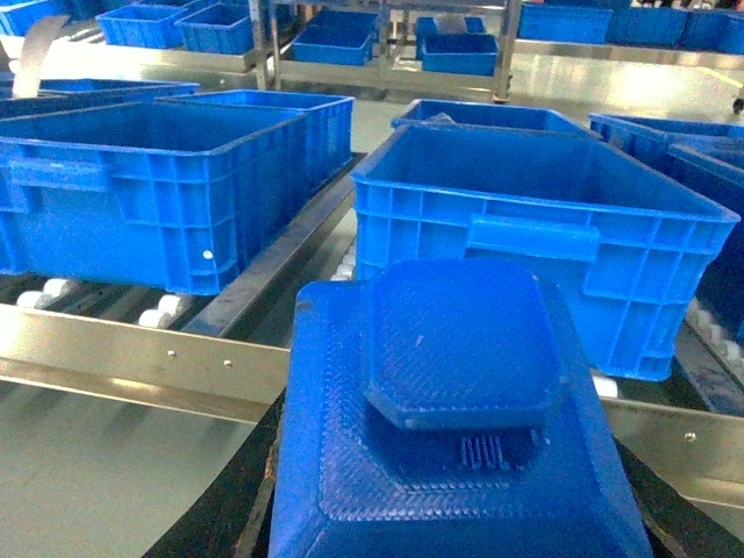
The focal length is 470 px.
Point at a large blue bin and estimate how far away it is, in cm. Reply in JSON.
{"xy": [606, 227], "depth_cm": 37.5}
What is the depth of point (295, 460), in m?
0.061
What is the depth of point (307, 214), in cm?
75.4
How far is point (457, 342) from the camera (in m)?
0.065
